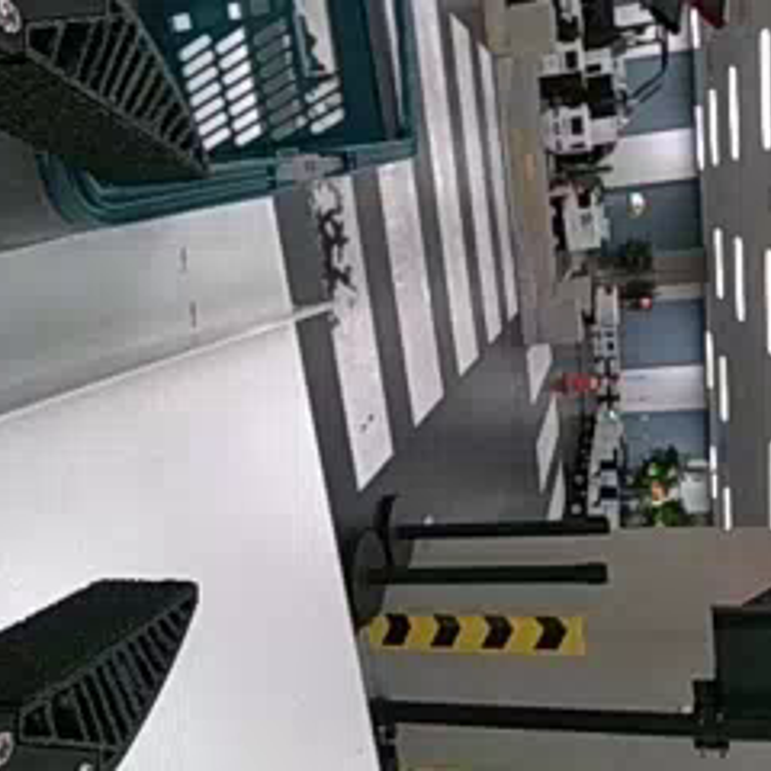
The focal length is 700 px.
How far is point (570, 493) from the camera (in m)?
9.379
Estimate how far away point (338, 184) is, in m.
2.587
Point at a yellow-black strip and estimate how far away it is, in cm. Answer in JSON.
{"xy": [499, 634], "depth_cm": 242.6}
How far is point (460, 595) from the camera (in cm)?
266.2
